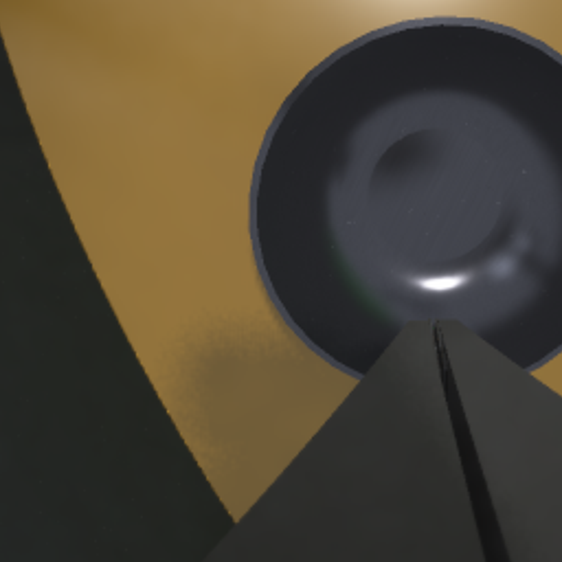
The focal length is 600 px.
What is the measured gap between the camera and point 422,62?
21.5 centimetres

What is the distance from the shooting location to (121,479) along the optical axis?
808 mm

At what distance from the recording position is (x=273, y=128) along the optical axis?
0.21 m

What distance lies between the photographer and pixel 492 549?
60mm

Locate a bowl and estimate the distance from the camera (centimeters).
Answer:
(442,194), 24.8 centimeters

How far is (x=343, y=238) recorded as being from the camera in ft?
0.84

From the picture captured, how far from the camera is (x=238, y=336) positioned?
28.8 cm

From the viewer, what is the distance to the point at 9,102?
2.702 feet
